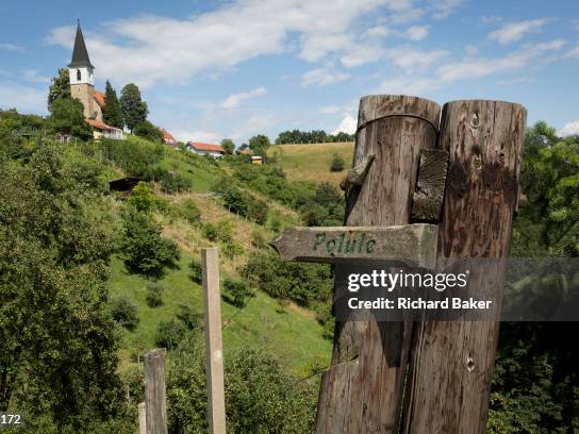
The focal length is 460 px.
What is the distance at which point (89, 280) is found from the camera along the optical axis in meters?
9.71

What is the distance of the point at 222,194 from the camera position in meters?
38.7

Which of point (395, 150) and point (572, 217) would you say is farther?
point (572, 217)

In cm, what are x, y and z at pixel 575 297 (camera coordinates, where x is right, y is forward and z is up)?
(396, 652, -111)

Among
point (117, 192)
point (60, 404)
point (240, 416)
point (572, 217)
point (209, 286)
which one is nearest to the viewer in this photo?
point (209, 286)

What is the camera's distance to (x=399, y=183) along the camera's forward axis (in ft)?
7.81

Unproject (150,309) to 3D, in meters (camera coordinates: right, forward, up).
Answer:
(-5.98, 19.72, -3.96)

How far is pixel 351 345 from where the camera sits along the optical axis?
2406 millimetres

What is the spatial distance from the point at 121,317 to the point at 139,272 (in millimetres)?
4810

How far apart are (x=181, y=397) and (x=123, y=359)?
20.7 ft

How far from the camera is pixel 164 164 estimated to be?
41729 millimetres

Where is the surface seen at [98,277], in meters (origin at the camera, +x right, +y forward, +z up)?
(-4.20, 10.03, -1.32)

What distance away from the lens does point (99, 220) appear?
1080 centimetres

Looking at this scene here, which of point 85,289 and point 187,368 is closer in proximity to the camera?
point 85,289

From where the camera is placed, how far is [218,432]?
3.23 metres

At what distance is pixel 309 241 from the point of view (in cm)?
237

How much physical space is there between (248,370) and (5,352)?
17.5 ft

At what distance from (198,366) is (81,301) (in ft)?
11.4

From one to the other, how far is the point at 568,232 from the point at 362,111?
170 inches

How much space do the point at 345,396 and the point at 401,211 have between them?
100 centimetres

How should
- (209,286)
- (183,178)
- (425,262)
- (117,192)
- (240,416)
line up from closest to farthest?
(425,262) → (209,286) → (240,416) → (117,192) → (183,178)

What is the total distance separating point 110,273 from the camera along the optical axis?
1042 centimetres

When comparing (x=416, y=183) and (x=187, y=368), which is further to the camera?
(x=187, y=368)
